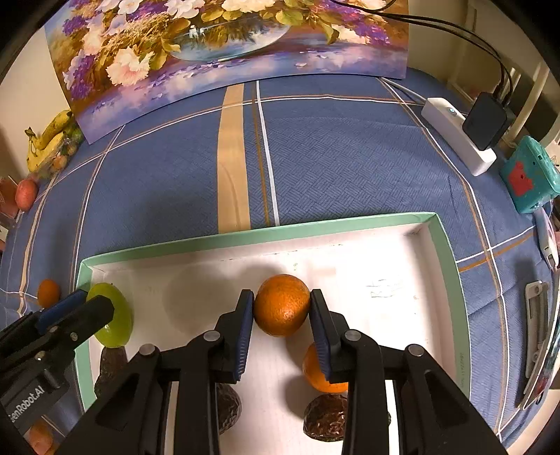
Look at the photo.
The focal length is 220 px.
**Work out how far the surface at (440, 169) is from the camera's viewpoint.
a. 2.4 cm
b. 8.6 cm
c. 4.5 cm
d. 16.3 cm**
d

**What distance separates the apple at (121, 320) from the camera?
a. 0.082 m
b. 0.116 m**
b

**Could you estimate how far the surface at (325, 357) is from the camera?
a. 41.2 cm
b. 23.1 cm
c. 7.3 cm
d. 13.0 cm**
c

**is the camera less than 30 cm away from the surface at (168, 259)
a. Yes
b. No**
a

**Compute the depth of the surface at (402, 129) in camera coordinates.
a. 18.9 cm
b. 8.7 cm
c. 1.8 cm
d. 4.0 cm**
a

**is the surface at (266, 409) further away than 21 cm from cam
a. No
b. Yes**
a

